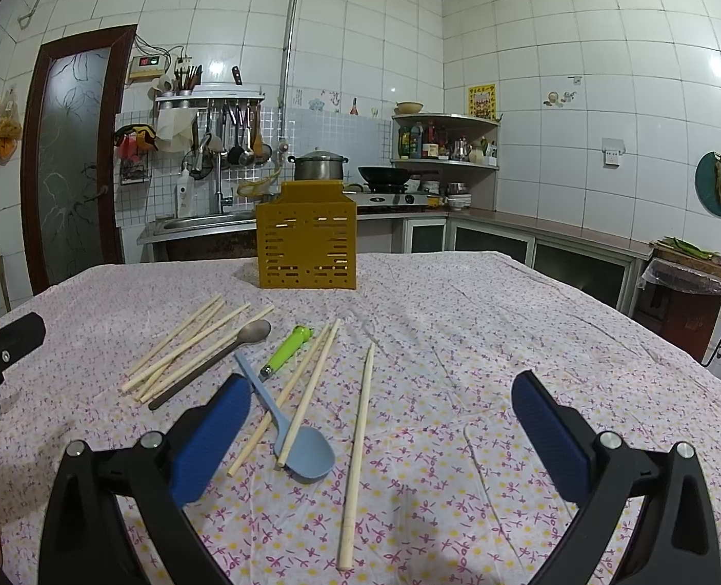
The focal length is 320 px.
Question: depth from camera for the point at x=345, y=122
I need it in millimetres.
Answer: Approximately 1791 millimetres

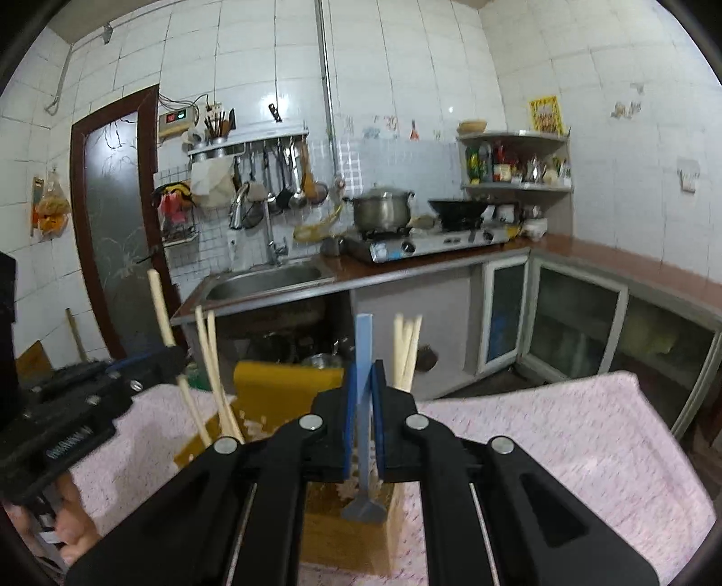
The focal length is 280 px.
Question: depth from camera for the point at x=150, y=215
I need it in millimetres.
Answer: Approximately 1073 millimetres

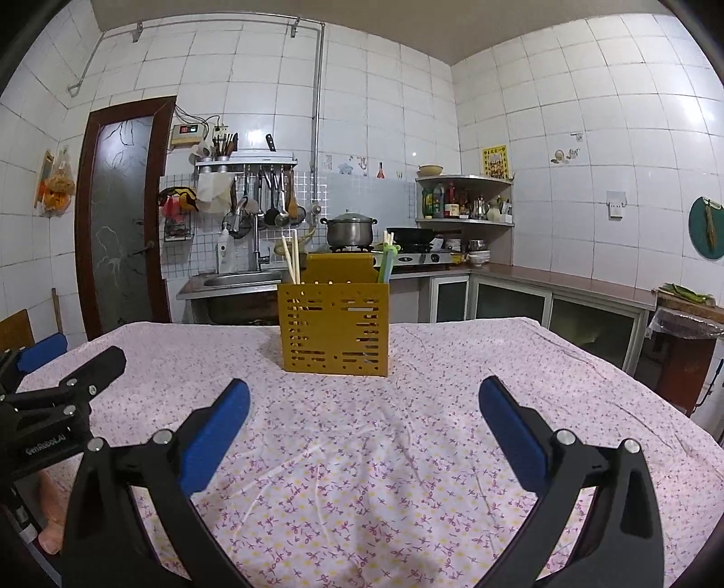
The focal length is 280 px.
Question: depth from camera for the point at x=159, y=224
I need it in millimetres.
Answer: Approximately 1226 millimetres

